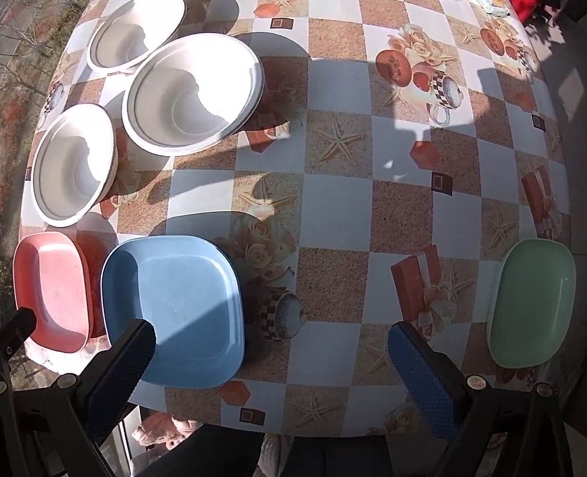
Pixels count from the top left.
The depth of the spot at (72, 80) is 28.7 centimeters.
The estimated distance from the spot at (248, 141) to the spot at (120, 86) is 20.9 centimeters.
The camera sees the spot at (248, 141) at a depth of 27.1 centimeters.
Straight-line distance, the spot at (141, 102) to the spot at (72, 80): 22.9 centimeters.
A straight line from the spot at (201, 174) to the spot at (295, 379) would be 23.0 centimeters long.
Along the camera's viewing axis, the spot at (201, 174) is 27.1 centimeters out.
